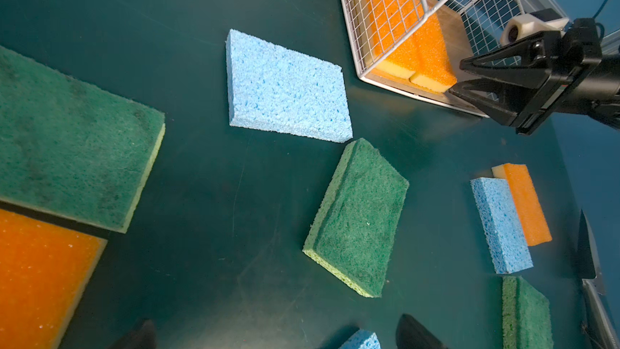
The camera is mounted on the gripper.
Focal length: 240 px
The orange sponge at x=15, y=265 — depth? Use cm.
10.5 centimetres

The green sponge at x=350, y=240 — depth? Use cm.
18.9 centimetres

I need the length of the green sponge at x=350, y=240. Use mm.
109 millimetres

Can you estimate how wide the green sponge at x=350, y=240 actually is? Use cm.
7.0 centimetres

